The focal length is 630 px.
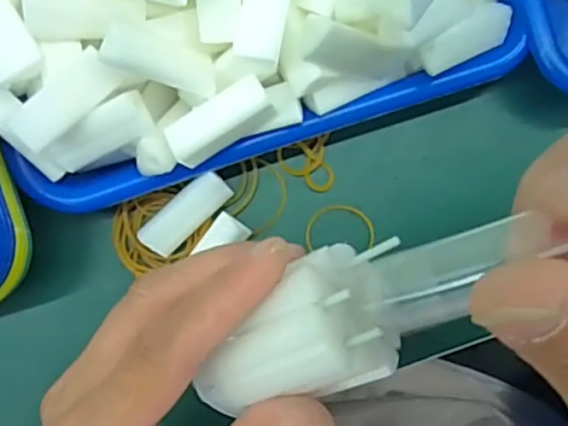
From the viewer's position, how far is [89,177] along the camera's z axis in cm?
28.2

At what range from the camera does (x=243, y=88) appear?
25.9cm

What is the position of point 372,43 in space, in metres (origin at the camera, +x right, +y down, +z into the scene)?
(0.035, -0.066, 0.246)

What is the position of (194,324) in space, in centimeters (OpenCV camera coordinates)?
(-2.4, 3.0, 16.7)

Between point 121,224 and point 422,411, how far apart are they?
186mm

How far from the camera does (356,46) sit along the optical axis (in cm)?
24.6

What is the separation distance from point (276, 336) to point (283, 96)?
0.426 ft

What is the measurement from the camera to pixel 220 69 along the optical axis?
0.263 meters

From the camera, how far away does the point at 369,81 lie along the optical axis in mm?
272

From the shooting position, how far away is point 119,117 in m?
0.258

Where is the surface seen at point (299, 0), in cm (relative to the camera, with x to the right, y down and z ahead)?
(0.7, -8.7, 25.9)

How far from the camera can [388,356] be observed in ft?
0.587

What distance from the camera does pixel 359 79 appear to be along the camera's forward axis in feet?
0.886

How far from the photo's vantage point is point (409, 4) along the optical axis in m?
0.222
